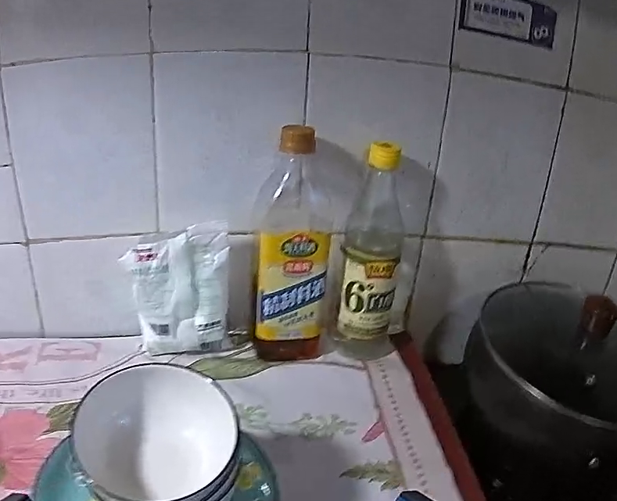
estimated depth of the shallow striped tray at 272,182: Not in this picture.
oil bottles (x, y): 293,266
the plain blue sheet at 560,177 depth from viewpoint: Not in the image.
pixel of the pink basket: Not in view.
the point at 257,297 depth value: 0.61 meters.
